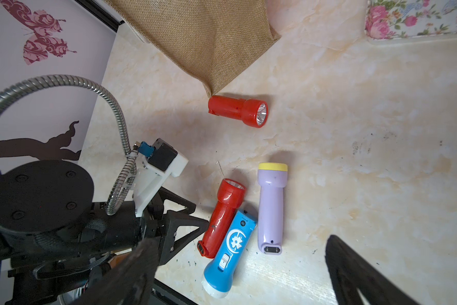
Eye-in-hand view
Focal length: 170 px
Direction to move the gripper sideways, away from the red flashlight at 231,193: right.
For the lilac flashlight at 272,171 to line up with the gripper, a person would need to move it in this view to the left.
